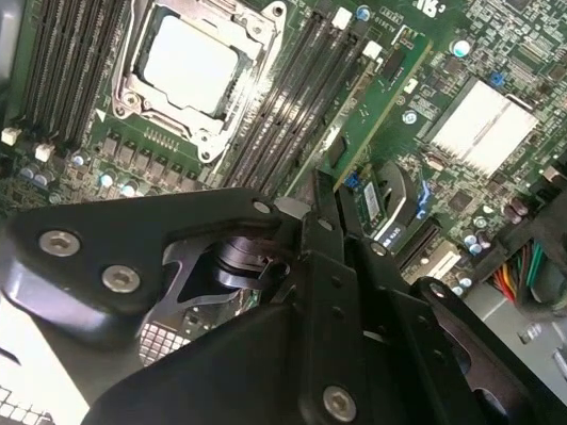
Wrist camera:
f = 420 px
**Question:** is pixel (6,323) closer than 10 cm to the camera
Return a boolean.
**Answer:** True

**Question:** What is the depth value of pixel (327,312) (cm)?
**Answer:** It's 8.4 cm away.

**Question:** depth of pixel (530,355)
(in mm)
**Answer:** It's about 235 mm away.

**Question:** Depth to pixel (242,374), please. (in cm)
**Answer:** Maybe 7.1 cm.

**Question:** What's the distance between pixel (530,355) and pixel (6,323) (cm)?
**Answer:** About 25.6 cm, straight-line.

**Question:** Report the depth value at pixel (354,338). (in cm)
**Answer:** Depth: 8.0 cm.

